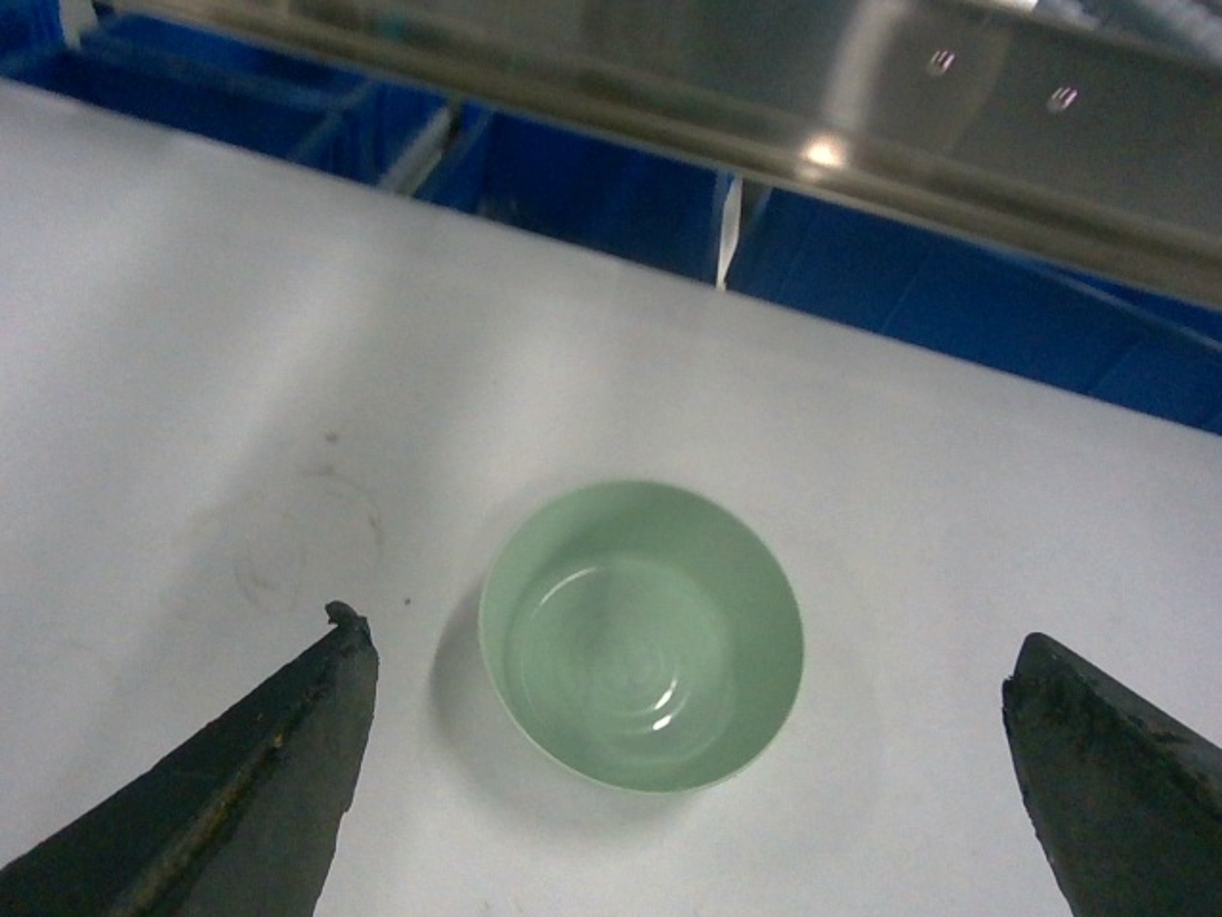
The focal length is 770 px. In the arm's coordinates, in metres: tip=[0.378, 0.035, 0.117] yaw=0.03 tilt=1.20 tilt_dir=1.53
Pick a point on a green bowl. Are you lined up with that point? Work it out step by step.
Green bowl: pixel (640, 633)
Where the gripper would land if it went straight down: (549, 899)
Gap right in the picture ~ 0.029 m
Gap up in the picture ~ 0.099 m
Picture right, in the arm's axes = (cos(yaw), sin(yaw)) = (cos(0.03), sin(0.03)) = (1.000, 0.030)
Picture up, in the arm's axes = (-sin(yaw), cos(yaw)) = (-0.030, 1.000)
Move = gap right * picture right + gap up * picture up = 0.029 * (1.000, 0.030) + 0.099 * (-0.030, 1.000) = (0.026, 0.100) m
Target = tip + move = (0.378, 0.035) + (0.026, 0.100) = (0.404, 0.135) m
Distance to move = sqrt(0.026**2 + 0.100**2) = 0.103 m
Lined up (within 0.02 m)? 0.103 >= 0.02, so no
